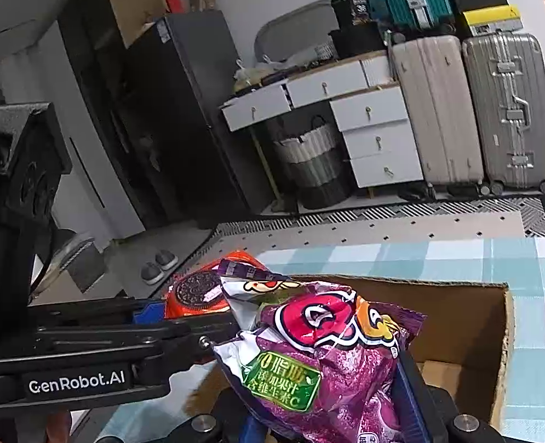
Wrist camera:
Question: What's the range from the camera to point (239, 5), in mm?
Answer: Looks like 1926 millimetres.

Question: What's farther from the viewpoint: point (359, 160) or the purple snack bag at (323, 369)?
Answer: Point (359, 160) lies farther out.

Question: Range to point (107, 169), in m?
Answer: Roughly 2.796 metres.

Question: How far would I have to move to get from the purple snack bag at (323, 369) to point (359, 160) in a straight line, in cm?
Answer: They're about 163.8 centimetres apart.

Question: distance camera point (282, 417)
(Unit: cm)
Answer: About 7.7 centimetres.

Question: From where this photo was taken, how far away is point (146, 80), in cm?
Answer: Maybe 199.7 centimetres.

